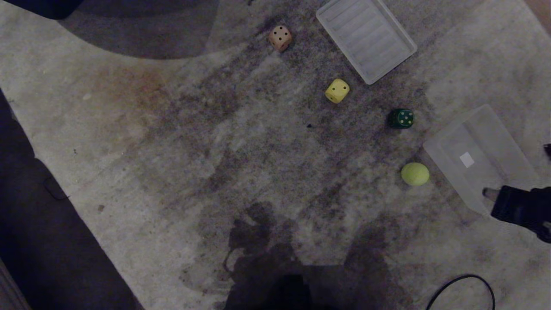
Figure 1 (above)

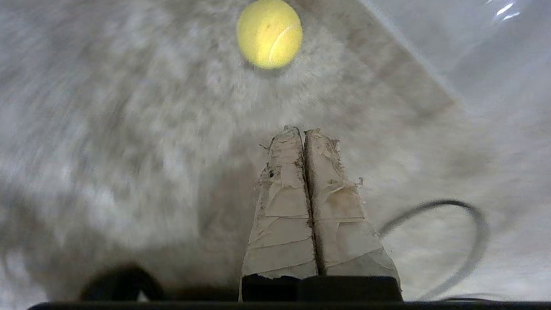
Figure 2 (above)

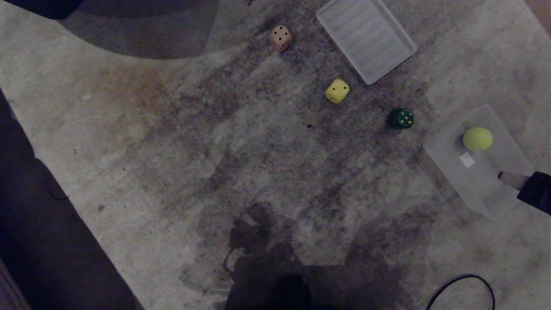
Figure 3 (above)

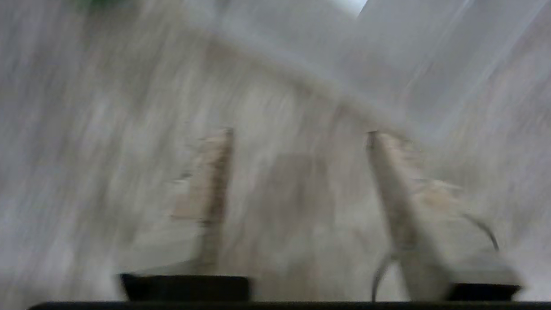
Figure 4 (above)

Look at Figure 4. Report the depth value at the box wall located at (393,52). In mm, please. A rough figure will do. 333 millimetres
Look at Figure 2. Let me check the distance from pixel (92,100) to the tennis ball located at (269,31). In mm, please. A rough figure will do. 239 millimetres
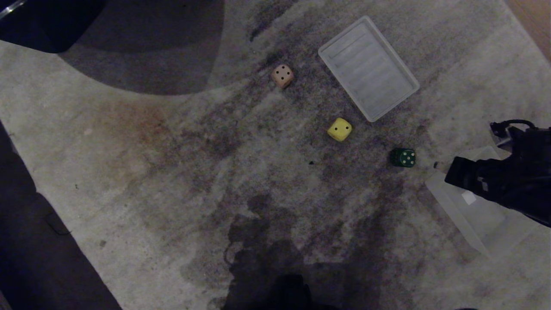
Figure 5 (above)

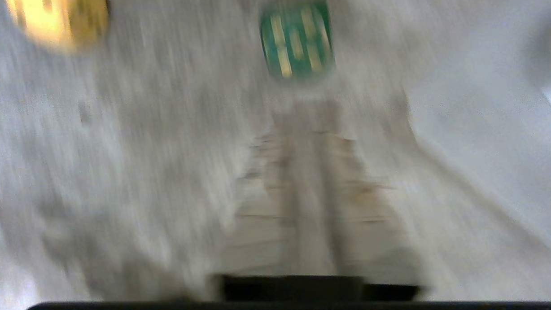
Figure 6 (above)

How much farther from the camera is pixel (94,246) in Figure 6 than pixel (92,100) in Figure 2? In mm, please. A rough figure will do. 100 millimetres
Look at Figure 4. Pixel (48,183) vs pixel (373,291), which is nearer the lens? pixel (48,183)
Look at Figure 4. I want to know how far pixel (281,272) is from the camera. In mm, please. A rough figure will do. 453 millimetres
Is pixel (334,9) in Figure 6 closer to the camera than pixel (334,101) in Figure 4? yes
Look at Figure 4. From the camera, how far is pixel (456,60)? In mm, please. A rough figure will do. 342 millimetres
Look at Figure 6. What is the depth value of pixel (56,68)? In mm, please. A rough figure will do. 310 millimetres
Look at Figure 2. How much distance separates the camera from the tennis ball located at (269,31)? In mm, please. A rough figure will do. 267 millimetres
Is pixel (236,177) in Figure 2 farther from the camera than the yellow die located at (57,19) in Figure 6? yes
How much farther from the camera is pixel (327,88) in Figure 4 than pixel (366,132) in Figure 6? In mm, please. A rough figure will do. 60 millimetres
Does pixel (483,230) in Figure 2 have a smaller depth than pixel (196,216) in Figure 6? no
